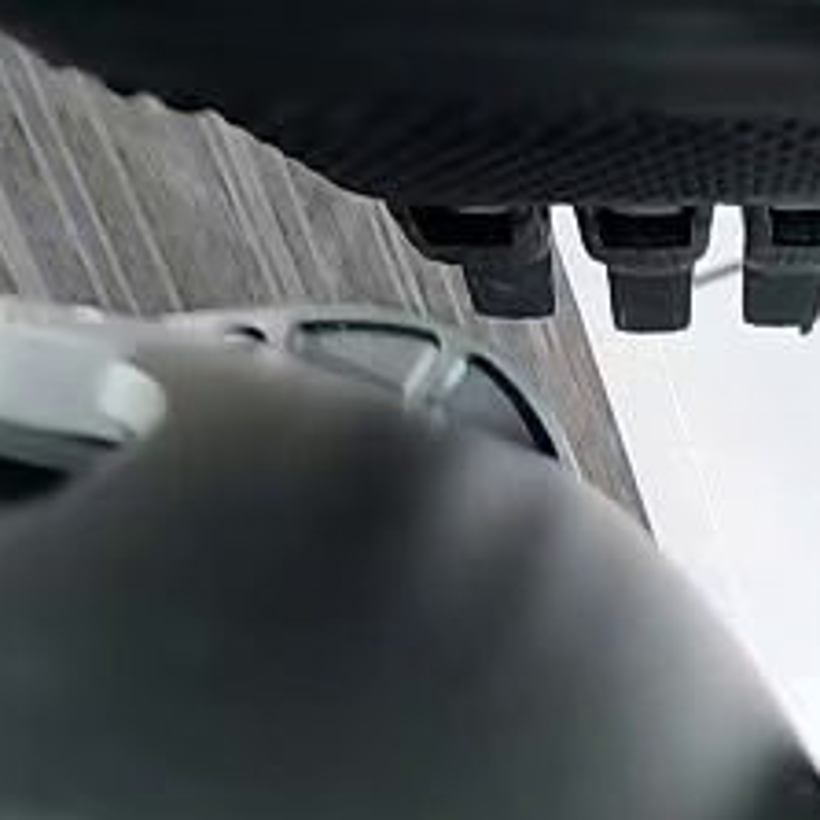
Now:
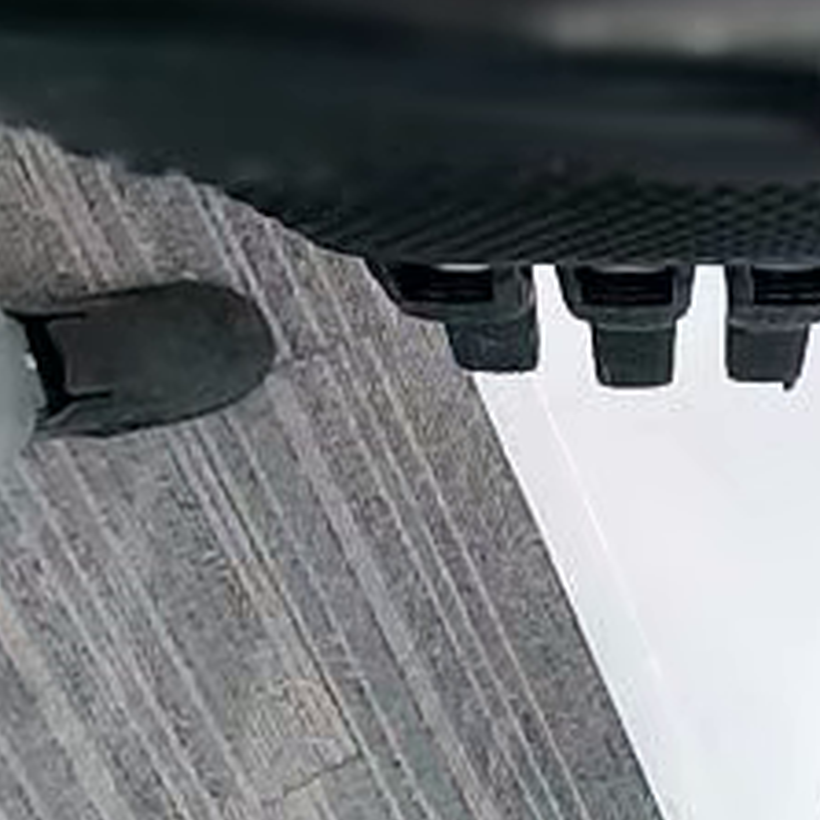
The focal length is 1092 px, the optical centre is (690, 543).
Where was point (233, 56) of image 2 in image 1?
on the gripper
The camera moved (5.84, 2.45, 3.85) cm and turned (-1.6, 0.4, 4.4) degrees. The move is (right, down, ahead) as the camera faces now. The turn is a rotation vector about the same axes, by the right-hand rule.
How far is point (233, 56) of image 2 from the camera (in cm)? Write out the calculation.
Match in image 1: it moves with the camera, so can't triangulate
Depth by eye ≈ 5.3 cm
